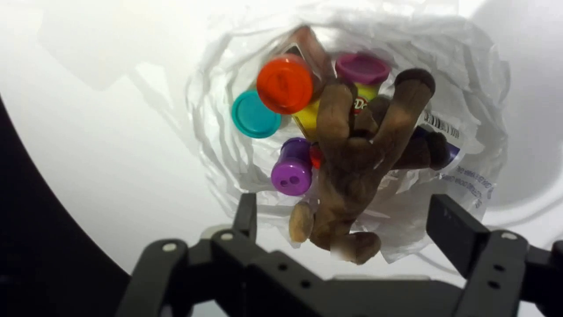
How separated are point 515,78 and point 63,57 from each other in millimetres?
500

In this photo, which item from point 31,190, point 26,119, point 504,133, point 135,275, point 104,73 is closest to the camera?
point 135,275

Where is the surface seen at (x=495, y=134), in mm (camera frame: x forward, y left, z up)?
(313, -206, 24)

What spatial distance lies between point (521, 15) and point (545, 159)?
0.525 feet

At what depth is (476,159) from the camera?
0.332 meters

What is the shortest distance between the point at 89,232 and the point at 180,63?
38.9cm

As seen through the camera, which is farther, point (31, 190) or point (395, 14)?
point (31, 190)

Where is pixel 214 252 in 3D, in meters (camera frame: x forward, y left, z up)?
(0.110, 0.023, -0.031)

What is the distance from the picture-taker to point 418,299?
0.088 meters

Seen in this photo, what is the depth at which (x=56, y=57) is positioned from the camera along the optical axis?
39.5 centimetres

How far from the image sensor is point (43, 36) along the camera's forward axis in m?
0.383

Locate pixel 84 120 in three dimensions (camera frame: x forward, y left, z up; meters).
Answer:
(0.440, 0.270, 0.053)

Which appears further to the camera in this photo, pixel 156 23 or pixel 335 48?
pixel 156 23

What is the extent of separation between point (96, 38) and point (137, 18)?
0.063 m

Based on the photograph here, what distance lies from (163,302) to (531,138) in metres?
0.393

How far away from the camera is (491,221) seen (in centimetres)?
40.2

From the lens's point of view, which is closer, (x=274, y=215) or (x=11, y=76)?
(x=274, y=215)

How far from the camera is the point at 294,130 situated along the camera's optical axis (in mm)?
381

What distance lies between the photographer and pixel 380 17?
0.294 meters

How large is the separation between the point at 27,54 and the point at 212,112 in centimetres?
26.3

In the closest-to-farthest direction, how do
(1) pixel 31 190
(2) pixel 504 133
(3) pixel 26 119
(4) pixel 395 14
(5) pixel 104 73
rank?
(4) pixel 395 14 → (2) pixel 504 133 → (5) pixel 104 73 → (3) pixel 26 119 → (1) pixel 31 190

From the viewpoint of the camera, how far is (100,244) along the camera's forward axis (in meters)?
0.588

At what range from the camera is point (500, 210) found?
0.393m
